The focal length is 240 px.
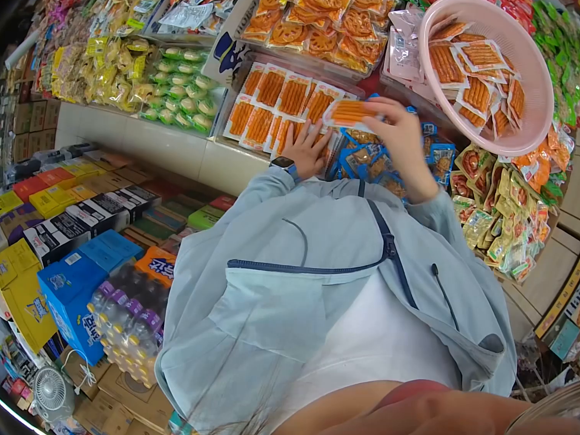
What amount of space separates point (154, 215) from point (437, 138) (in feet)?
4.075

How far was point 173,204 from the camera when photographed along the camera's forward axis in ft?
4.076

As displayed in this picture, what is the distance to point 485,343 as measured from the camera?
10.7 cm

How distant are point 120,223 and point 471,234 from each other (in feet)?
4.389

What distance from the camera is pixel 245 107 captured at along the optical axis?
0.549 meters

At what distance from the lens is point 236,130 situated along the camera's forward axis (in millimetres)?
564

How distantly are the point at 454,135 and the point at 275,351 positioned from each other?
665mm

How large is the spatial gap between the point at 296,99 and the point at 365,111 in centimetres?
24.7

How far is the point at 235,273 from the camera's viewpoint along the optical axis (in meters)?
0.176

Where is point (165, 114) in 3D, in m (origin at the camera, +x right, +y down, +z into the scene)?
(-0.369, -0.304, 0.581)

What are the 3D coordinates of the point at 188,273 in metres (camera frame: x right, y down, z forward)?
(-0.118, 0.064, 0.252)

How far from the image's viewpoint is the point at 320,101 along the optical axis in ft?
1.716

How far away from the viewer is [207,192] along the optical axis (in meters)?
1.495

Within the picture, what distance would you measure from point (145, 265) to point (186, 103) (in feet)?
1.831

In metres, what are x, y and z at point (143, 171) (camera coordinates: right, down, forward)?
(-1.054, -0.335, 1.455)

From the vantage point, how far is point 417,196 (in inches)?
12.93

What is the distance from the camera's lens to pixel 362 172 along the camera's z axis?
506mm
